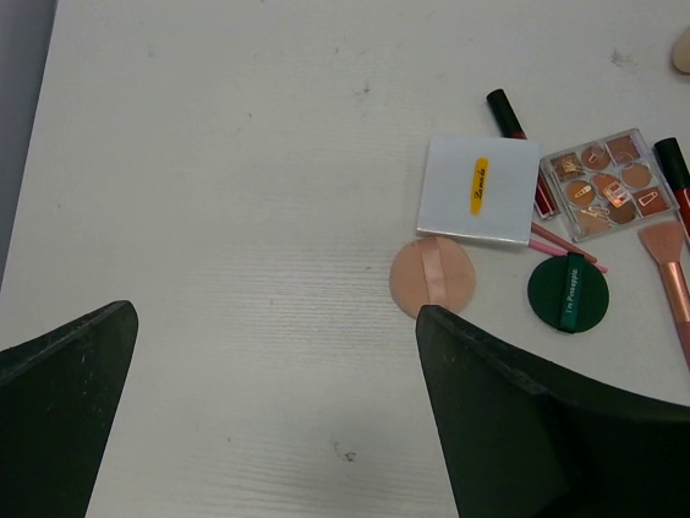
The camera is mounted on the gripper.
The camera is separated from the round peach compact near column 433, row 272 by 328 mm.
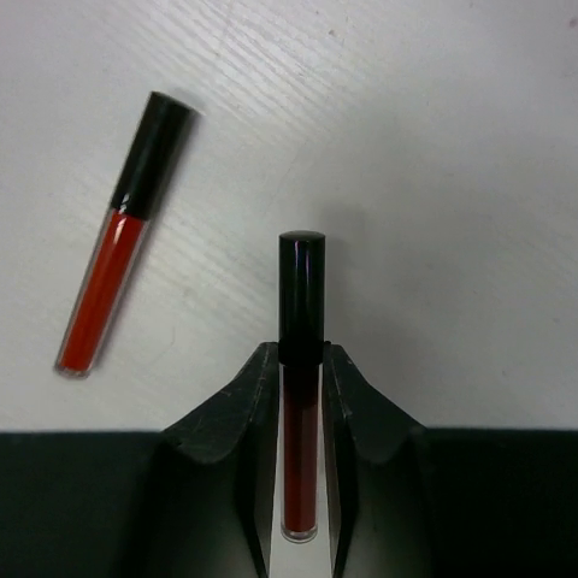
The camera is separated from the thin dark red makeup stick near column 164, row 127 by 142 mm.
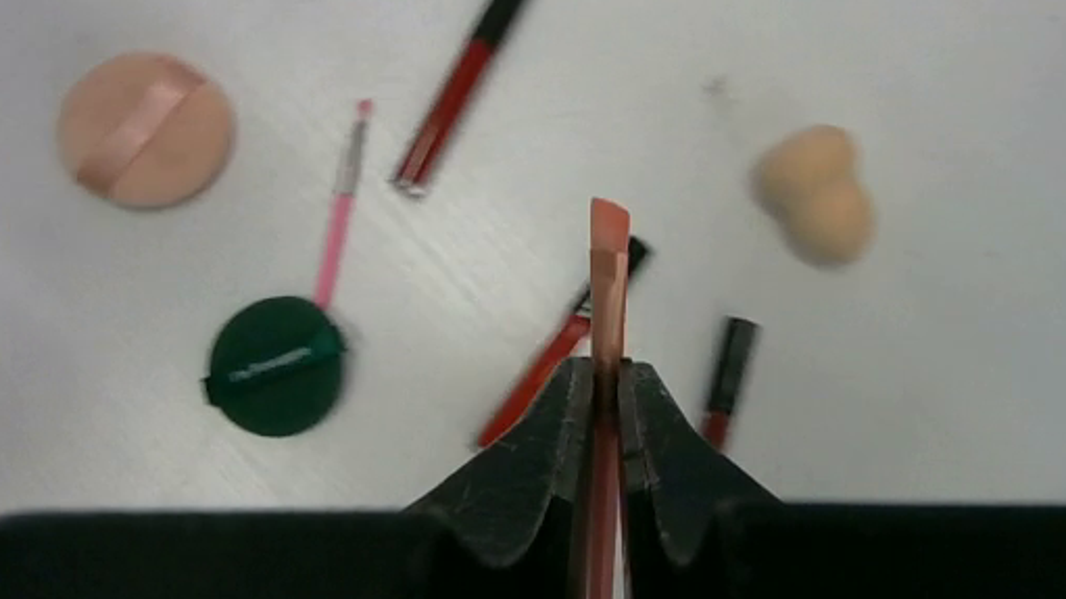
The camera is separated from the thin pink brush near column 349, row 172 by 319 mm.
